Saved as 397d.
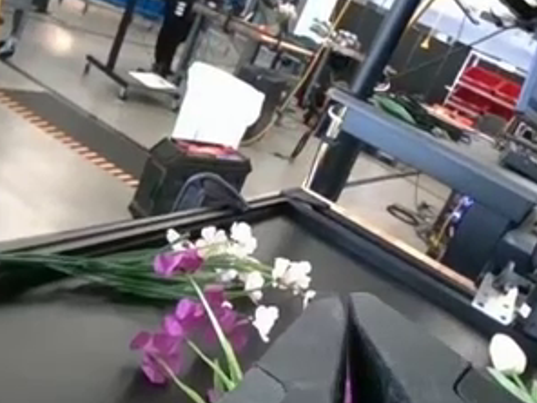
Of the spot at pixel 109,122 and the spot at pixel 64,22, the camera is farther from the spot at pixel 64,22.
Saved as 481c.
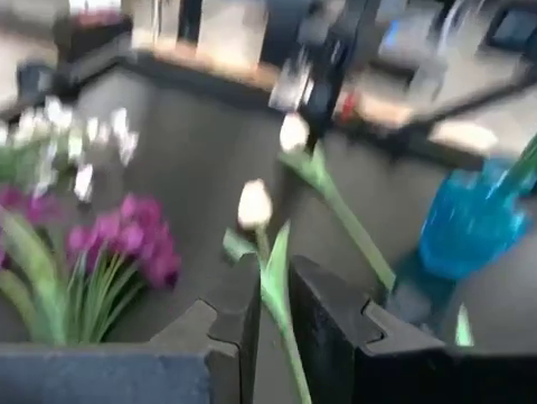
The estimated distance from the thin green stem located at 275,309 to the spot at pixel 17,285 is 8.3in.
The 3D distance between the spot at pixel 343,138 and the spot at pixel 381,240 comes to 9.2in.
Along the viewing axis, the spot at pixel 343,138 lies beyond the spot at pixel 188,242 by 10.1in.
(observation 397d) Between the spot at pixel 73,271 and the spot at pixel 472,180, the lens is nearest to the spot at pixel 73,271.
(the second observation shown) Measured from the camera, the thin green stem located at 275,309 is 12.4in away.
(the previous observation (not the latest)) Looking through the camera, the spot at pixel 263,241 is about 26.6in away.
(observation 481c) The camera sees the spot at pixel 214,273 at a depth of 13.2in.
